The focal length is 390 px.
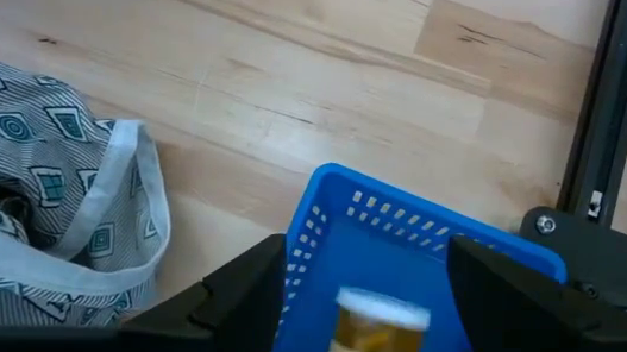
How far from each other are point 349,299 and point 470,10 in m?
0.20

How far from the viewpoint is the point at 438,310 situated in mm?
206

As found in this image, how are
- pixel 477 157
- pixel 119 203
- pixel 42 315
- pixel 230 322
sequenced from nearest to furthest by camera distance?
pixel 230 322 < pixel 42 315 < pixel 119 203 < pixel 477 157

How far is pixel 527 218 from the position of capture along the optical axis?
0.20 metres

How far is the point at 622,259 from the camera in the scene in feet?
0.60

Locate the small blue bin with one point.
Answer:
(413, 264)

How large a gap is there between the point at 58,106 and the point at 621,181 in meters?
0.30

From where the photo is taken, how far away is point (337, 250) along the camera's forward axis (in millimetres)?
215

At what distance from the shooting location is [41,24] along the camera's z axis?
0.845 ft

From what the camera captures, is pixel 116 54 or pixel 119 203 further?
pixel 116 54

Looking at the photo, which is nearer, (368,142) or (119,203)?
(119,203)

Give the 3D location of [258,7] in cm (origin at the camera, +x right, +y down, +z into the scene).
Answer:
(-3.5, -11.0, 25.5)

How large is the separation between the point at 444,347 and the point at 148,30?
26.2cm

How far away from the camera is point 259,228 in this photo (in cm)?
22.6

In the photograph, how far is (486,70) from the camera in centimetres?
24.1

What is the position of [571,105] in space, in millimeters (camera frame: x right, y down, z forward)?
(163, -45, 235)

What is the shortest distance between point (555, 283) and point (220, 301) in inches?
2.47

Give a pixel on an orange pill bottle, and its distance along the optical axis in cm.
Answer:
(375, 339), 16.2 cm

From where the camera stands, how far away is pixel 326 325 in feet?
0.68
